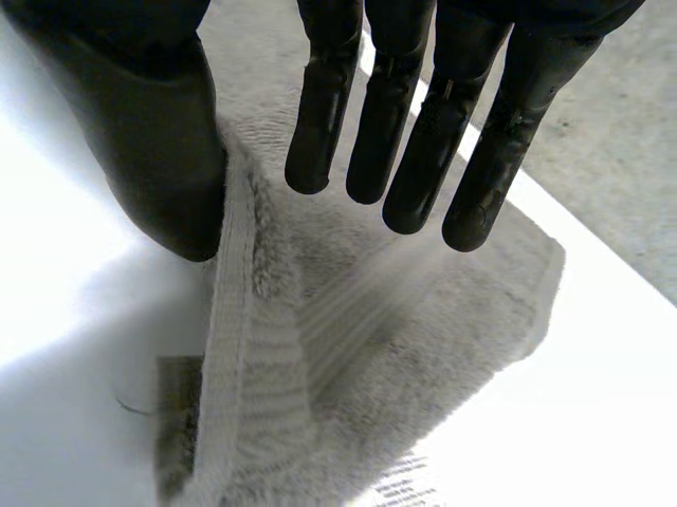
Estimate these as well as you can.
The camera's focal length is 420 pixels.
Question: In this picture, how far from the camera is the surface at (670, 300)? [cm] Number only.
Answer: 53.4

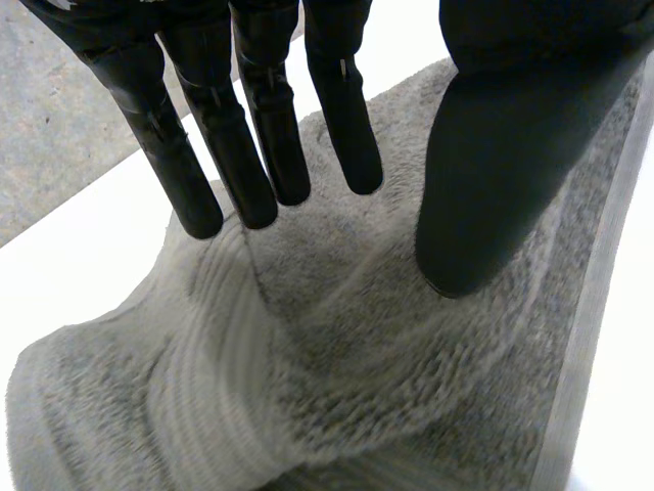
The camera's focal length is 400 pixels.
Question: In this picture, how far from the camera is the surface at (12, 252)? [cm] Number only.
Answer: 51.5

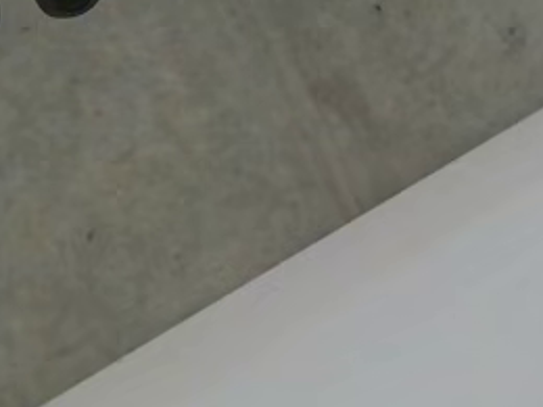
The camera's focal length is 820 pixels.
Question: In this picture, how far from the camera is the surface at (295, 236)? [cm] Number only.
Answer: 71.5

